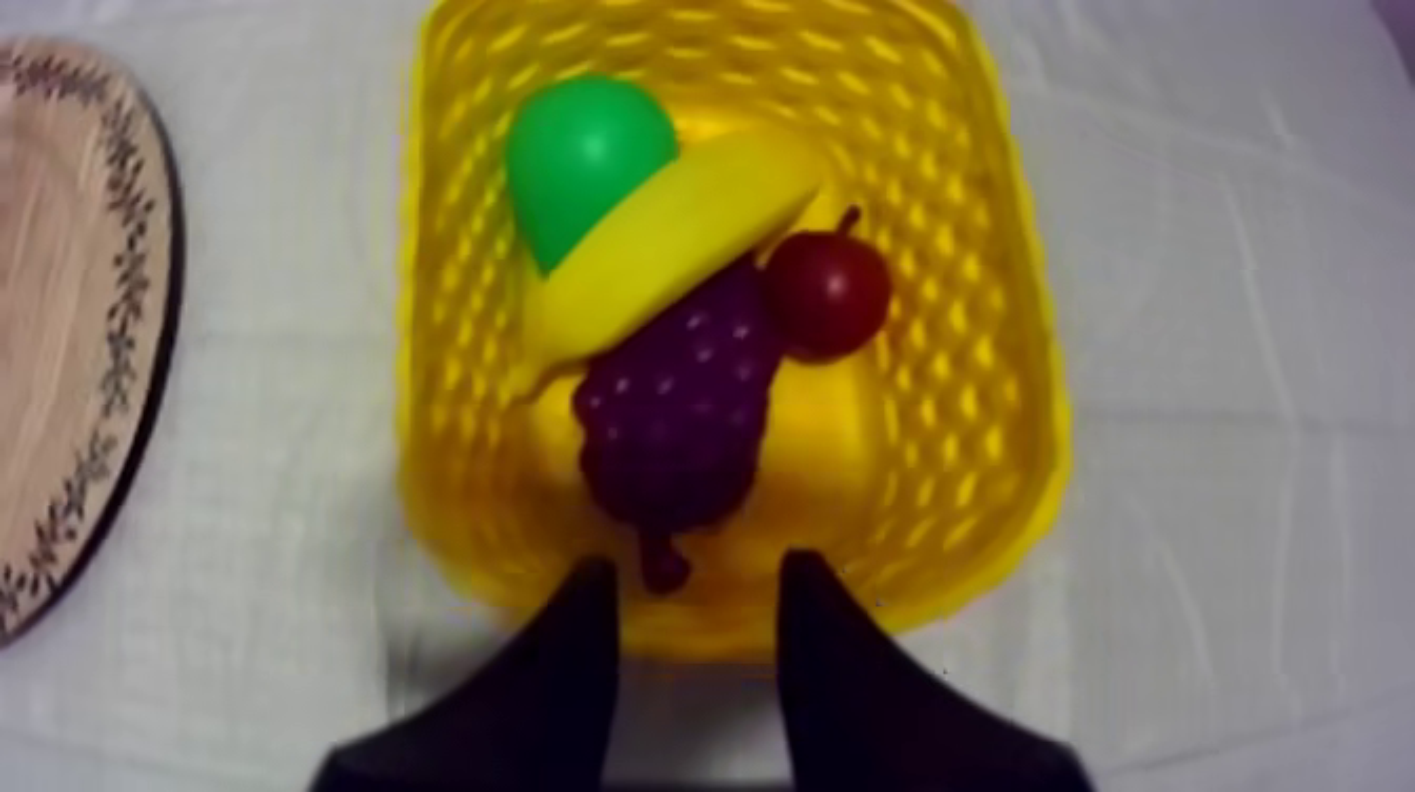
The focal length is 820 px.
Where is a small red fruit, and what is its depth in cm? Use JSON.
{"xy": [824, 293], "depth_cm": 27.5}
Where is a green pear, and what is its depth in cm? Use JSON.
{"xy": [590, 152], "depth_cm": 25.0}
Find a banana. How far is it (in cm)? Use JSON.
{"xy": [674, 236], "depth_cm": 24.3}
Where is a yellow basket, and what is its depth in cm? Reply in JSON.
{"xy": [1007, 314], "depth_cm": 24.4}
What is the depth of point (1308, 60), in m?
0.428
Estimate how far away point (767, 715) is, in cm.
28.2
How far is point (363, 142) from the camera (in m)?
0.300
